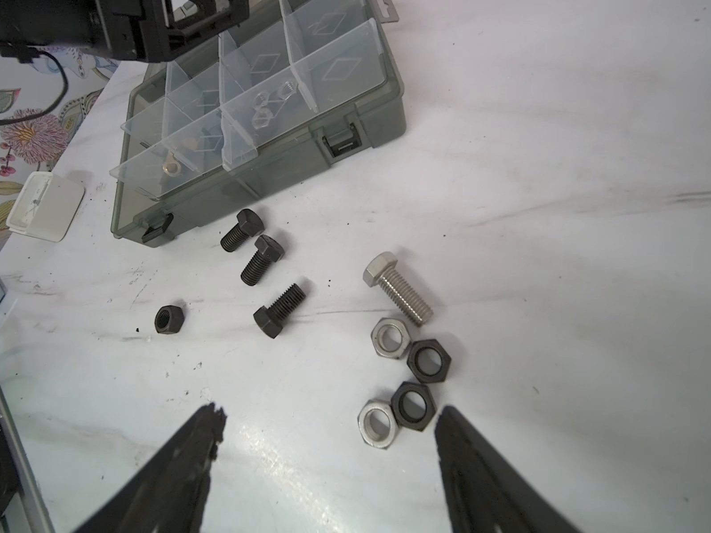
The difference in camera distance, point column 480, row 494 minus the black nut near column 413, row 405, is -11.9 centimetres.
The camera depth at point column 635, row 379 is 17.1 centimetres.
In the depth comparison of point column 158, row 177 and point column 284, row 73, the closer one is point column 284, row 73.
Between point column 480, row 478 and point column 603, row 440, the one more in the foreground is point column 480, row 478.
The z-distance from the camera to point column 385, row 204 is 24.2 centimetres.
